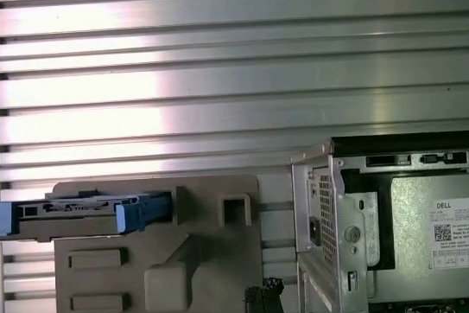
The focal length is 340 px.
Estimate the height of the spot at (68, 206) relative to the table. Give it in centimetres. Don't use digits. fifteen centimetres
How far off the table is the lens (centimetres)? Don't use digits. thirty-seven centimetres
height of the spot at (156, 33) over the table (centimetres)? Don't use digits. zero centimetres
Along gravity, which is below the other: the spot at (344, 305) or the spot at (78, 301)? the spot at (78, 301)
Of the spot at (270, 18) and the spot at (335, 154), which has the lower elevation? the spot at (270, 18)
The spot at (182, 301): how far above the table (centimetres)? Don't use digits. fourteen centimetres
